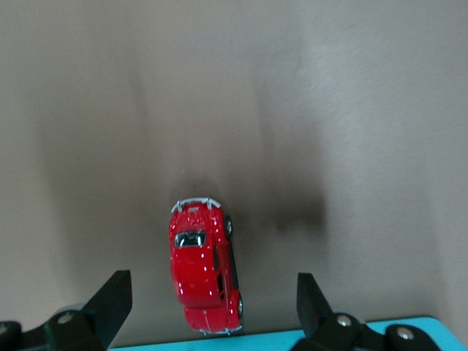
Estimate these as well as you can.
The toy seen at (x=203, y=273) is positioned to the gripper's left.
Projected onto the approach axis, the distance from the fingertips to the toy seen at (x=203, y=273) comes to 3.4 cm.
